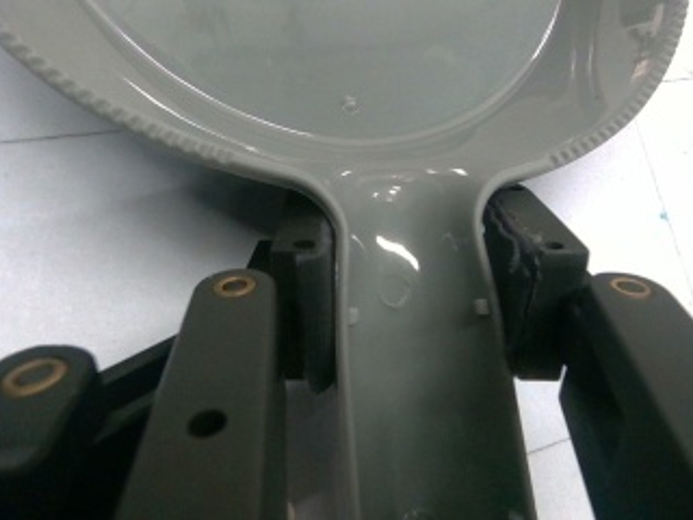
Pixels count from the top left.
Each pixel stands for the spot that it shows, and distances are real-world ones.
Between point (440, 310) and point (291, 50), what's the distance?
73 millimeters.
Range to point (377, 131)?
117 millimeters.
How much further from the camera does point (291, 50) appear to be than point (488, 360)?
30 millimeters.
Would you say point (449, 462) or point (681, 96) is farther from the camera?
Point (681, 96).
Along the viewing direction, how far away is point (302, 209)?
93 millimeters.
